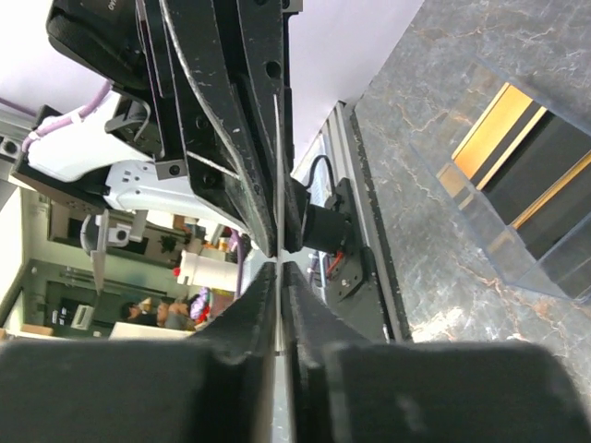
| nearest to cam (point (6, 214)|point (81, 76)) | Point (81, 76). |
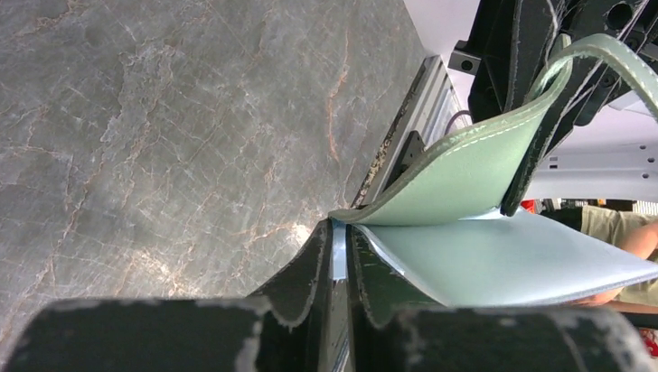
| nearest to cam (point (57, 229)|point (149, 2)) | Point (57, 229). |
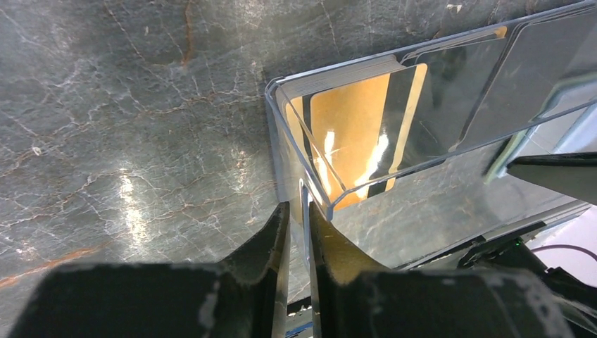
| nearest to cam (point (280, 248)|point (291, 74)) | Point (280, 248). |
